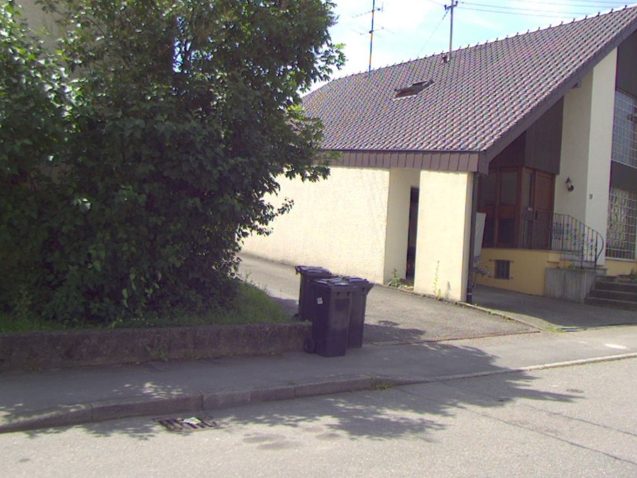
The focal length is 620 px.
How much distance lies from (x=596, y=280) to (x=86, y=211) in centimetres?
1263

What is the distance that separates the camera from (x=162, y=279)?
7965 mm

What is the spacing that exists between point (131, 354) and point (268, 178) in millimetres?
2858

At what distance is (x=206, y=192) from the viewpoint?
795cm

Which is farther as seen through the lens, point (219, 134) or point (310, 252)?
point (310, 252)

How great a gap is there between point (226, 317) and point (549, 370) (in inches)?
165

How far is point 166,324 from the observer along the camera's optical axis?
7404 millimetres

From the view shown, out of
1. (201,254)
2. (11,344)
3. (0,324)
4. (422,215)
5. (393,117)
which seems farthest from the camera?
(393,117)

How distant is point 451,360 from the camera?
8242 millimetres

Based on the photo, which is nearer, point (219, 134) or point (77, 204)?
point (77, 204)

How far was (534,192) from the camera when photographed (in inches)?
681

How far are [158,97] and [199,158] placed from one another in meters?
1.19

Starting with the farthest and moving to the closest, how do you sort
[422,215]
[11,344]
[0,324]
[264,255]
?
[264,255]
[422,215]
[0,324]
[11,344]

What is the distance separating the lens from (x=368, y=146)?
15.5 metres

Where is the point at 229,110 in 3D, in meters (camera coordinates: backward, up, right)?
(-7.20, 1.44, -1.04)

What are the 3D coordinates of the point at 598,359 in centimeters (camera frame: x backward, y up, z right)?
(-906, -167, 402)

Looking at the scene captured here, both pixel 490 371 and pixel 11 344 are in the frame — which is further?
pixel 490 371

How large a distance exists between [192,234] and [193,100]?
1.84 m

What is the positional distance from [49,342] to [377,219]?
978 cm

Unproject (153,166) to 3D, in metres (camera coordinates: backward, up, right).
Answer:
(-7.06, 0.80, -1.89)

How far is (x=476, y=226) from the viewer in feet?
53.1

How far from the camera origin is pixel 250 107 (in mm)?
8720

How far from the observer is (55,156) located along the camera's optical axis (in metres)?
6.47
